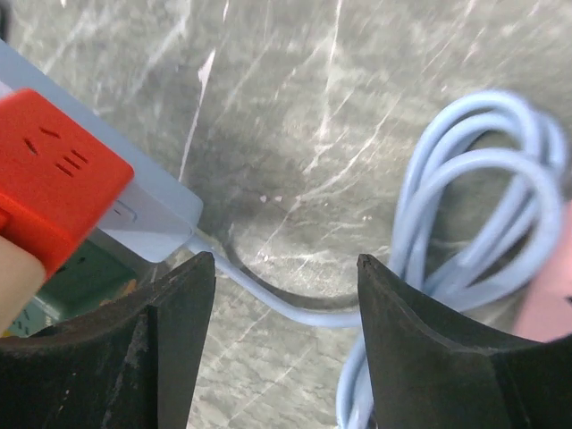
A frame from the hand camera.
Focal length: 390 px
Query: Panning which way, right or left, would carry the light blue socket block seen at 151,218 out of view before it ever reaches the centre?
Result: right
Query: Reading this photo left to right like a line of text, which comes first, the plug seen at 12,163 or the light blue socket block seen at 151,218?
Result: the plug
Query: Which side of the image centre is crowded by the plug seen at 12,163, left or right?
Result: left
